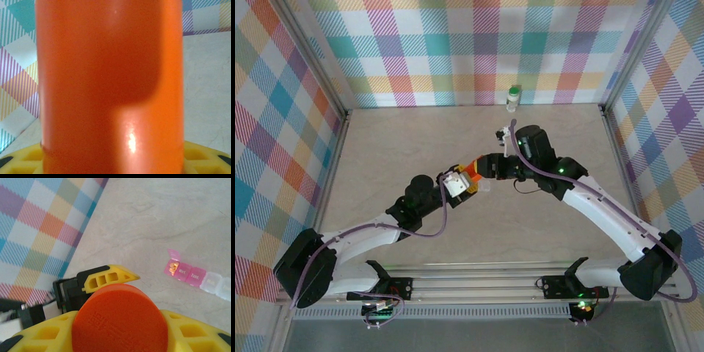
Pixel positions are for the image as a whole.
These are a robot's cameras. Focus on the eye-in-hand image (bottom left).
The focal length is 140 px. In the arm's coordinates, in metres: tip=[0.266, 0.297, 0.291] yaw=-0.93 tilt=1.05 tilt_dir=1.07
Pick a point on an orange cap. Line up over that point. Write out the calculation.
Orange cap: at (118, 323)
Spot straight below the gripper: (116, 319)
Error right in the picture ≈ 0.016 m
Error up in the picture ≈ -0.005 m
Picture right, in the arm's axes = (cos(yaw), sin(yaw)) = (cos(-0.93), sin(-0.93)) = (0.598, -0.802)
Picture up, in the arm's axes = (-sin(yaw), cos(yaw)) = (0.802, 0.598)
Move = error right × picture right + error up × picture up = 0.016 × (0.598, -0.802) + (-0.005) × (0.802, 0.598) = (0.006, -0.016) m
Target = tip + move = (0.266, 0.297) + (0.006, -0.016) = (0.272, 0.281) m
Length of the move = √(0.006² + (-0.016)²) = 0.017 m
Already lined up (within 0.02 m)? 0.017 < 0.02, so yes
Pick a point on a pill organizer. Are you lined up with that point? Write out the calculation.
Pill organizer: at (196, 276)
Spot straight below the gripper: (116, 319)
Error right in the picture ≈ 0.030 m
Error up in the picture ≈ 0.099 m
Picture right, in the arm's axes = (cos(yaw), sin(yaw)) = (cos(-0.93), sin(-0.93)) = (0.598, -0.802)
Picture up, in the arm's axes = (-sin(yaw), cos(yaw)) = (0.802, 0.598)
Move = error right × picture right + error up × picture up = 0.030 × (0.598, -0.802) + 0.099 × (0.802, 0.598) = (0.097, 0.035) m
Target = tip + move = (0.266, 0.297) + (0.097, 0.035) = (0.363, 0.332) m
Length of the move = √(0.097² + 0.035²) = 0.103 m
Lined up (within 0.02 m)? 0.103 ≥ 0.02, so no
